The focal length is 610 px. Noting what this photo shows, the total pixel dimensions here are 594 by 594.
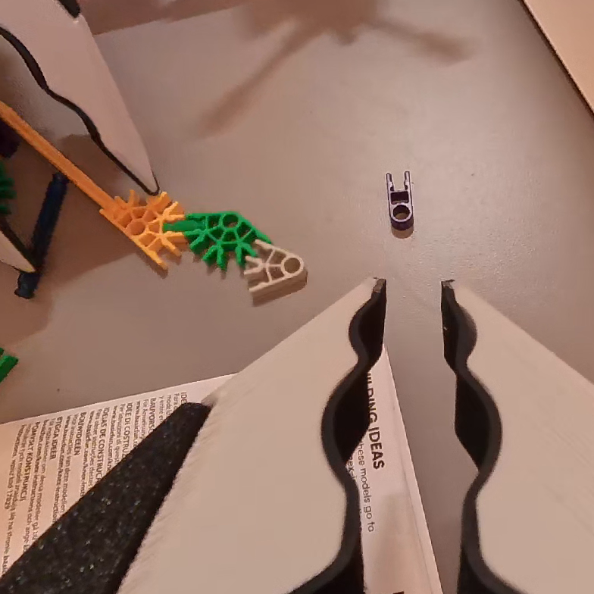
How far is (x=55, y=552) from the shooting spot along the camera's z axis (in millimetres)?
76

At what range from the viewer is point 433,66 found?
272 millimetres

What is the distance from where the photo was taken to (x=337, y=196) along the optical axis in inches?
10.18

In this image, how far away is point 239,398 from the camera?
0.325ft

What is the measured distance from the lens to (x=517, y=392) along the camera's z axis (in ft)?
0.300

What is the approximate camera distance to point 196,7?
0.315 meters

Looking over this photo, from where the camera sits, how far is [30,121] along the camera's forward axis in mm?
310
